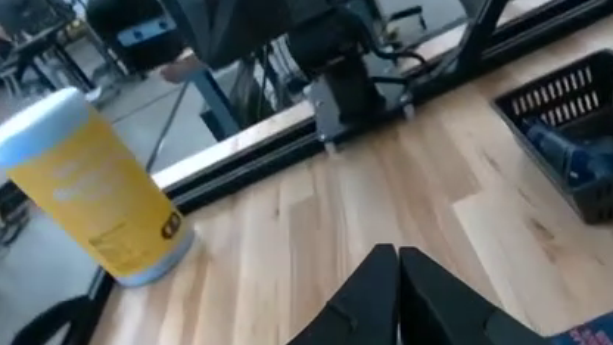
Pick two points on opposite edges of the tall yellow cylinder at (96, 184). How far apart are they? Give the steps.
Physical span ≈ 10.7 cm
Edges: (59, 224), (130, 150)
Span in the image = √((130 − 59)² + (224 − 150)²) = 103 px
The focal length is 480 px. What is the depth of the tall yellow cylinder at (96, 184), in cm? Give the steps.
Distance = focal length × physical span ÷ span in the image = 480 × 10.7 ÷ 103 = 49.9 cm
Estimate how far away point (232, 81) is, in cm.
181.7
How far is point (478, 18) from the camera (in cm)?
56.7
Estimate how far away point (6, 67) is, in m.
4.790
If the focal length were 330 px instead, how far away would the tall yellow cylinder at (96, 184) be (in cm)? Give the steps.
Distance = focal length × physical span ÷ span in the image = 330 × 10.7 ÷ 103 = 34.3 cm
